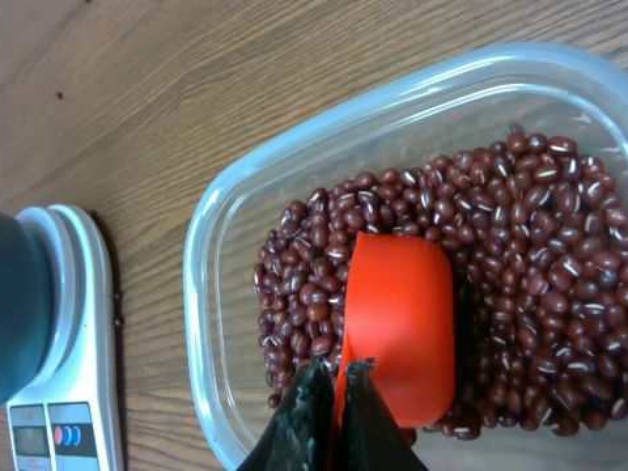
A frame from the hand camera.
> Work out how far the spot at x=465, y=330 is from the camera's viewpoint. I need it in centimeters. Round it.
14 centimeters.
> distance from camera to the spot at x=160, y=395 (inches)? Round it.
12 inches.
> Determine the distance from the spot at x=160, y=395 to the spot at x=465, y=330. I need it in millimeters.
230 millimeters.
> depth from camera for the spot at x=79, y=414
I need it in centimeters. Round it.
32 centimeters.
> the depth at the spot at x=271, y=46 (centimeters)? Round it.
26 centimeters.
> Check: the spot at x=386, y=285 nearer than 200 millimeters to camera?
Yes.
